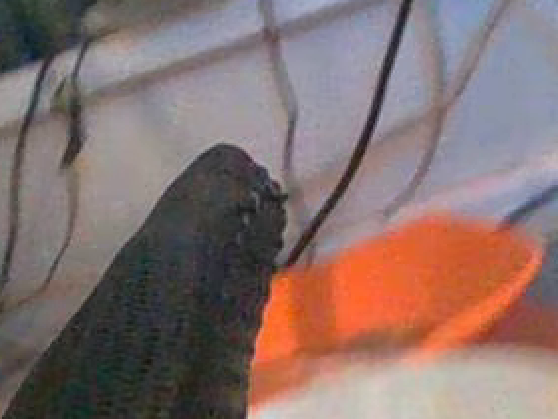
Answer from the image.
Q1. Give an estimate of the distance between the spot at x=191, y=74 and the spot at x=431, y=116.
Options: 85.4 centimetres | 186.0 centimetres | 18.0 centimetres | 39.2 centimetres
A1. 18.0 centimetres

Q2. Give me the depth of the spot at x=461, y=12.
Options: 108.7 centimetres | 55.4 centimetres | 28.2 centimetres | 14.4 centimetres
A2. 55.4 centimetres

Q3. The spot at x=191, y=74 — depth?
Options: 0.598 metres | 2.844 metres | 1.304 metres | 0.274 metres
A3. 0.598 metres

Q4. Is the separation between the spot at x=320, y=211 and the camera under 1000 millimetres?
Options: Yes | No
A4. Yes

